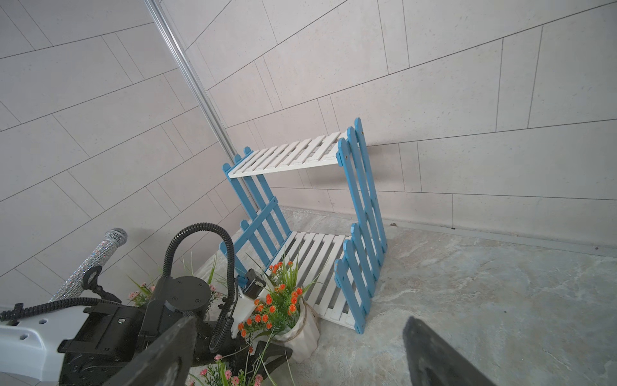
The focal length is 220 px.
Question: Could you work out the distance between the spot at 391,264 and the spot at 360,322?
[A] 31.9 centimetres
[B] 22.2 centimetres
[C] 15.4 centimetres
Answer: C

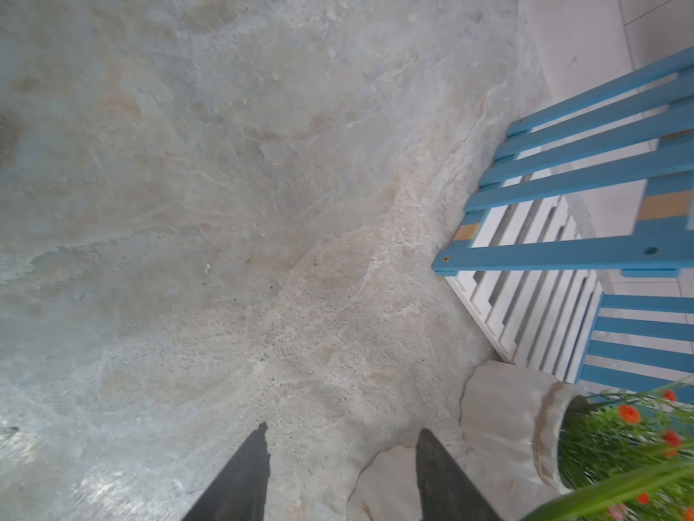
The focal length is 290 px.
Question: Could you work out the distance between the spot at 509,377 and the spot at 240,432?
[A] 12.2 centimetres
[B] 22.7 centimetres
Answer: B

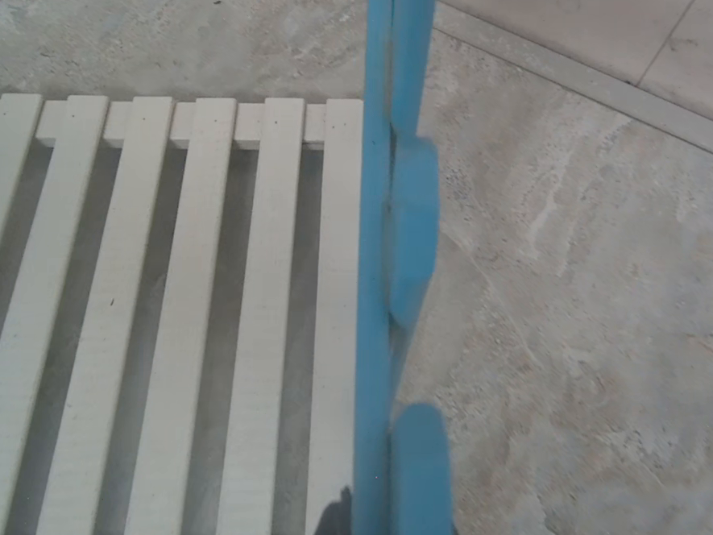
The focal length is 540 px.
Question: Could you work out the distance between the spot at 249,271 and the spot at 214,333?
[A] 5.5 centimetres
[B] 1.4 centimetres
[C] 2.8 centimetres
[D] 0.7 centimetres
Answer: C

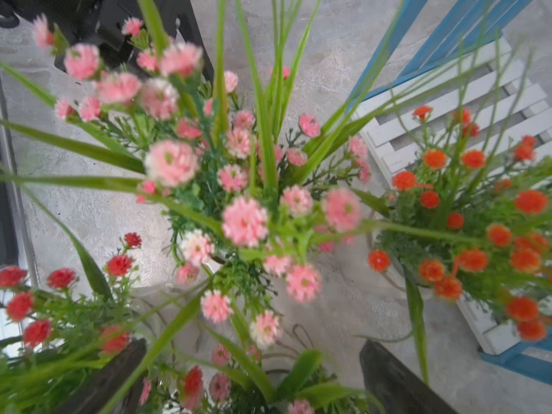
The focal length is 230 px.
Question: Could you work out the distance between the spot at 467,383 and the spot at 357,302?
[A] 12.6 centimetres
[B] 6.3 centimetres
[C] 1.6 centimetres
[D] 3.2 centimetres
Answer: A

